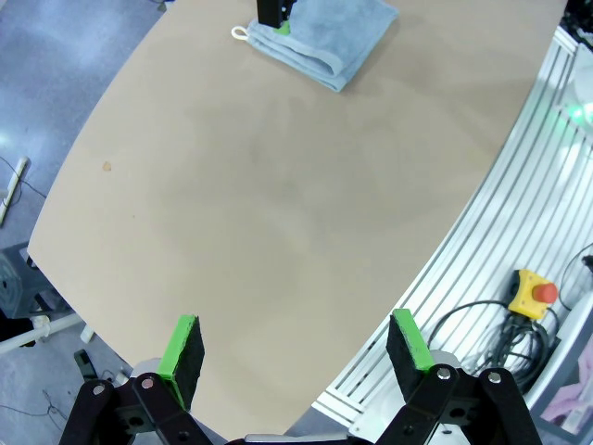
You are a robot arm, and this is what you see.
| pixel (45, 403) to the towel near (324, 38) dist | 248.8 cm |
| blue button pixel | Not in this picture |
